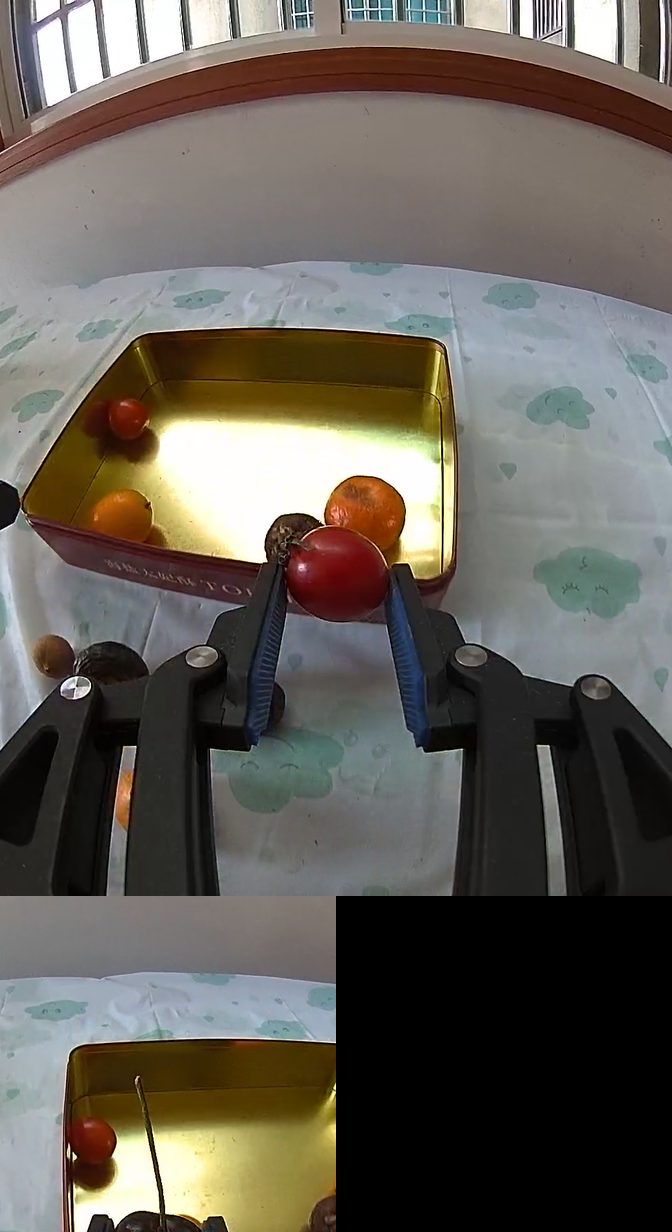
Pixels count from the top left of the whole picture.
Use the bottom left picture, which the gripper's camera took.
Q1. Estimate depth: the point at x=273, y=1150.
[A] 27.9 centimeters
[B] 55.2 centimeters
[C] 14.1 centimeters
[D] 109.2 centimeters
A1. [A]

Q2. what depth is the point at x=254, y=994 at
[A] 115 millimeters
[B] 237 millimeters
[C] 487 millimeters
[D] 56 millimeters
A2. [C]

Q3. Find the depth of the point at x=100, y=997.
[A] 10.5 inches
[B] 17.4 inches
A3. [B]

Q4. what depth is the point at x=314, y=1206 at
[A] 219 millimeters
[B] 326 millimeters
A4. [A]

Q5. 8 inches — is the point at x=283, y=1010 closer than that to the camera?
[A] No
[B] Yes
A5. [A]

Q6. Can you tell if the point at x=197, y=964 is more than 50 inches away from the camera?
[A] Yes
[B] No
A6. [B]

